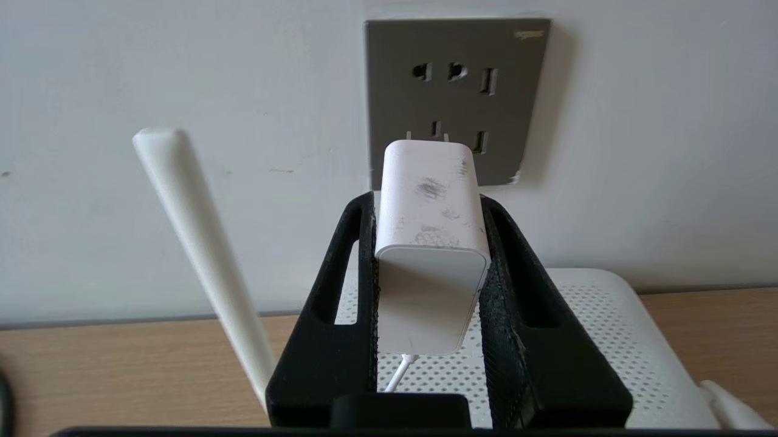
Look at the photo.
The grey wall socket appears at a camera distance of 7.6 inches.
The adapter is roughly 1.1 inches across.
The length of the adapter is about 2.7 inches.
